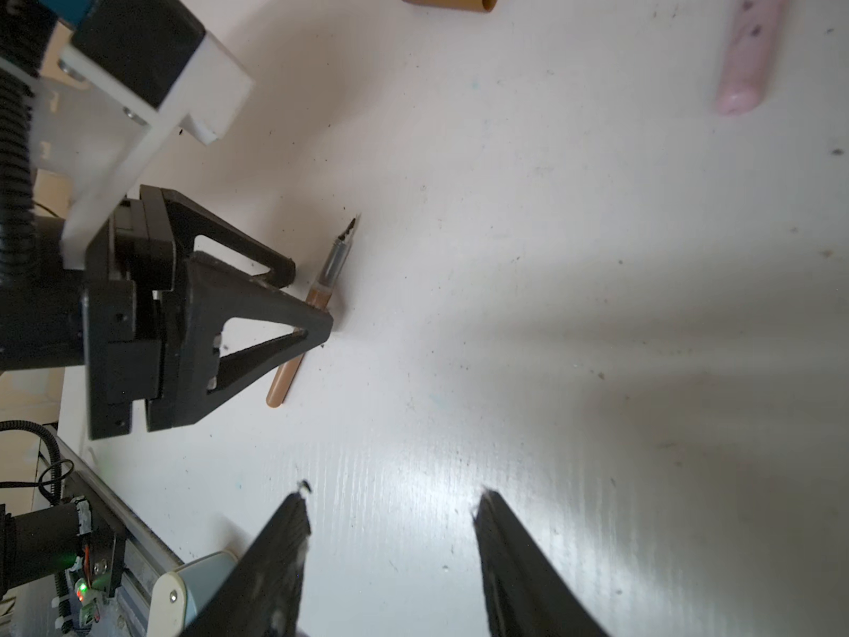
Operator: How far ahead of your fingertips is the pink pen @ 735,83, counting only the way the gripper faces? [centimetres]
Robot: Measured along the approach axis, the fingertips are short of the pink pen @ 735,83 by 6.2 centimetres.
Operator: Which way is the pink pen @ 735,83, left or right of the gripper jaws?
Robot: The lateral correction needed for the pink pen @ 735,83 is to the right.
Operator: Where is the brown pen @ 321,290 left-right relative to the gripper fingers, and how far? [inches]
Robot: Lining my fingers up with the brown pen @ 321,290 takes a sideways move of 1.5 inches left.
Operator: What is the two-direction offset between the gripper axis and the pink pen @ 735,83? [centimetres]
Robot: The sideways and vertical offset from the gripper's axis to the pink pen @ 735,83 is 10.5 centimetres right and 9.6 centimetres up.
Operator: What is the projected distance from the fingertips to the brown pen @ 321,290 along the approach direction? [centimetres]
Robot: The forward distance from the fingertips along the approach axis to the brown pen @ 321,290 is 12.9 centimetres.
